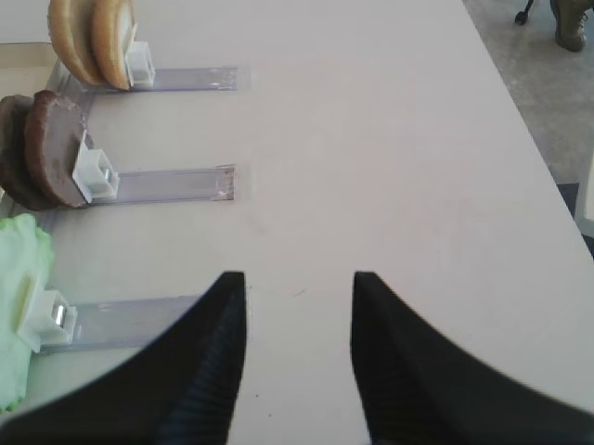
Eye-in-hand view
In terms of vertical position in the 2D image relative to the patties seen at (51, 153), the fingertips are further down.
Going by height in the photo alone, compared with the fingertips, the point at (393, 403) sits lower.
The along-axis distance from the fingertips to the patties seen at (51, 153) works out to 0.214 m.
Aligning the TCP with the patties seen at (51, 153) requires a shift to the left.
